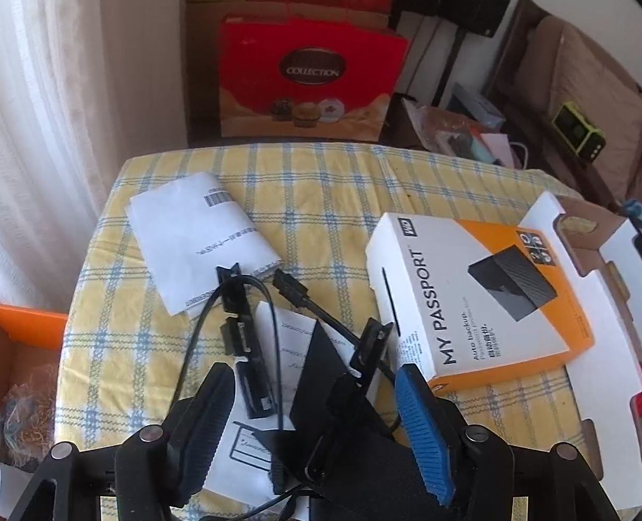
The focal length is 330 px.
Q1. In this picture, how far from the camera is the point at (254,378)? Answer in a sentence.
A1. It's about 0.152 m away.

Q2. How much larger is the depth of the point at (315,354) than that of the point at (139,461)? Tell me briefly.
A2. Roughly 0.111 m farther from the camera.

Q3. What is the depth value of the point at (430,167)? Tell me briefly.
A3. About 0.306 m.

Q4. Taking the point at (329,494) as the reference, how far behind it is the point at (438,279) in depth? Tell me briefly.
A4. Just about 0.049 m.

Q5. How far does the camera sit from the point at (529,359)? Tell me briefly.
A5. 0.145 m, roughly.

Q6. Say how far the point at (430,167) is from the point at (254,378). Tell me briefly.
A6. About 0.260 m.

